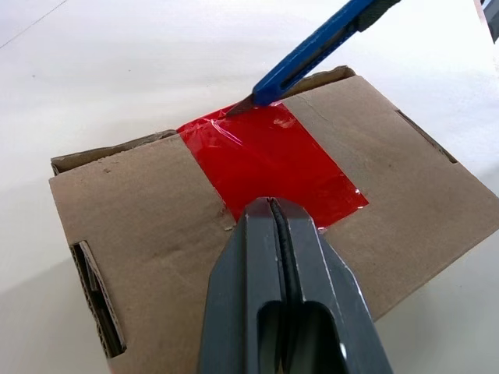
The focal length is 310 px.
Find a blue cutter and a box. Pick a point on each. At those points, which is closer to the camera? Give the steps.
Blue cutter: pixel (357, 15), depth: about 13.7 cm
Box: pixel (148, 224), depth: about 10.3 cm
Comparison: 10.3 < 13.7
Closer: box
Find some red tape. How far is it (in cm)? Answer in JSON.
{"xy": [255, 153], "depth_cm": 12.7}
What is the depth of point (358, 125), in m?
0.143
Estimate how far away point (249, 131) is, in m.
0.134
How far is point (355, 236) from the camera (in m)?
0.108
